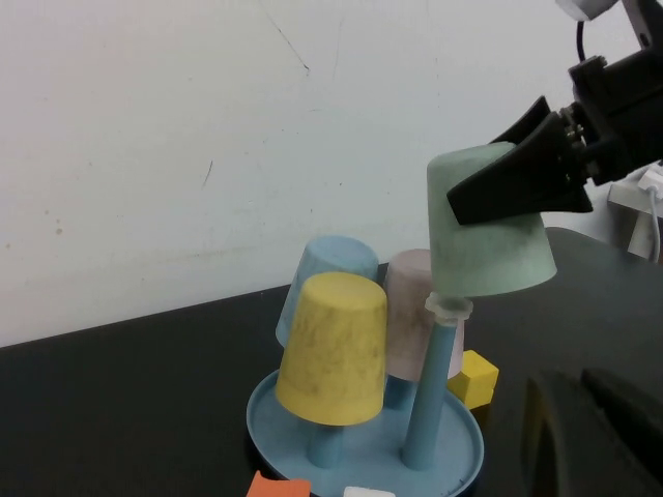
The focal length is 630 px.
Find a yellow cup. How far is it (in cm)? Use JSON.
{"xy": [329, 383], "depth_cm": 37.1}
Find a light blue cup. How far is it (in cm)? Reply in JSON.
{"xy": [344, 254], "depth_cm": 46.5}
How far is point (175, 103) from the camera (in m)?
0.567
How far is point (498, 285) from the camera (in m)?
0.366
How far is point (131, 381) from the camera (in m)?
0.516
